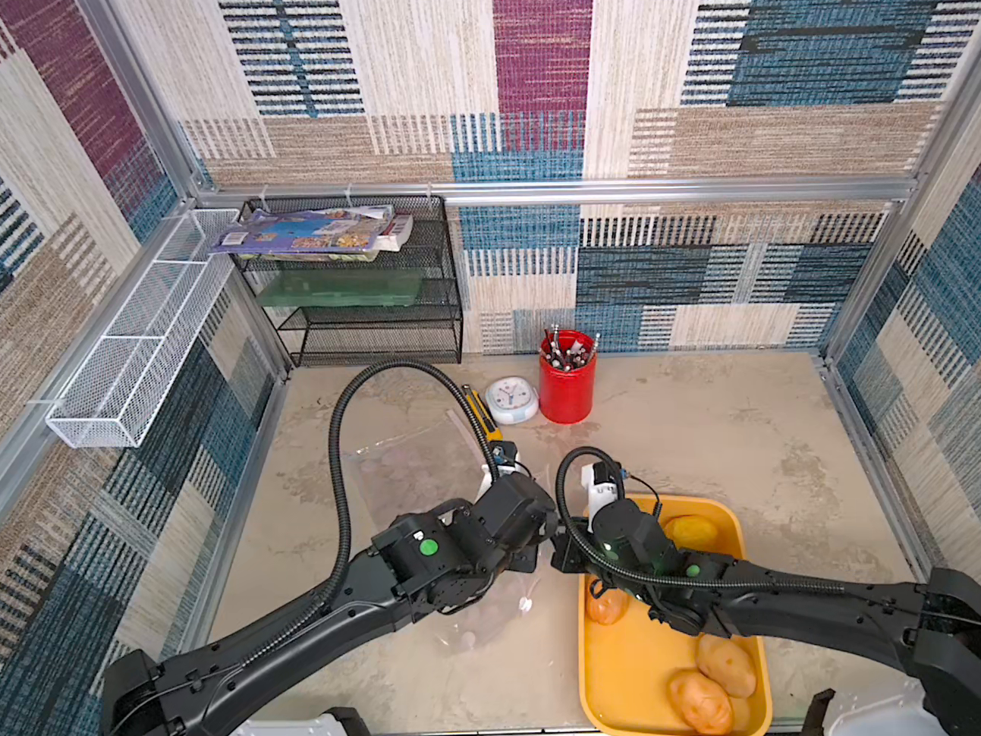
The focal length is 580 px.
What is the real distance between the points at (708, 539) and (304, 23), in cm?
93.6
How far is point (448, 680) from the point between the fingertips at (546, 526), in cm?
26.4
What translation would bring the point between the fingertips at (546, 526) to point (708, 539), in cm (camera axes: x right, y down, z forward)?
25.7, 3.7, 9.1
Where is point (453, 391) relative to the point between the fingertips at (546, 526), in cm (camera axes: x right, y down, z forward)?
-10.4, -18.5, -19.9
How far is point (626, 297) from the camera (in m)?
1.163
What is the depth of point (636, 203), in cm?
101.1
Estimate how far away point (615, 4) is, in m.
0.759
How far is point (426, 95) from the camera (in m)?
0.842
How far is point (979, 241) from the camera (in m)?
0.851
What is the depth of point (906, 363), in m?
1.028
